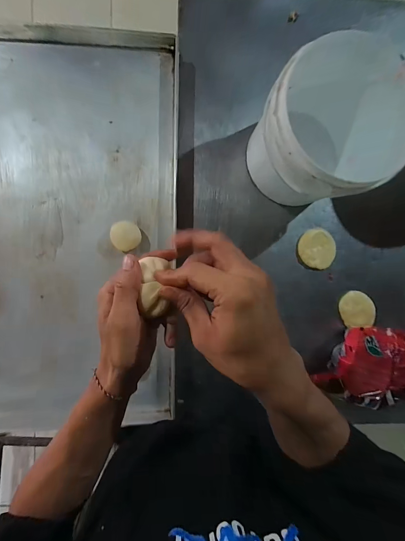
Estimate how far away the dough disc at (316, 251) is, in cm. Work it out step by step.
Opposite edges: (316, 227), (316, 270)
Actual size ≈ 8.7 cm
Apparent size = 270 - 227 = 43 px
Focal length ≈ 260 px
Depth = focal length · actual size / apparent size = 260 · 8.7 / 43 = 52.6 cm
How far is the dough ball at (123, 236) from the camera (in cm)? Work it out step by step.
Opposite edges: (125, 220), (125, 253)
Actual size ≈ 6.1 cm
Apparent size = 253 - 220 = 33 px
Depth = focal length · actual size / apparent size = 260 · 6.1 / 33 = 48.1 cm
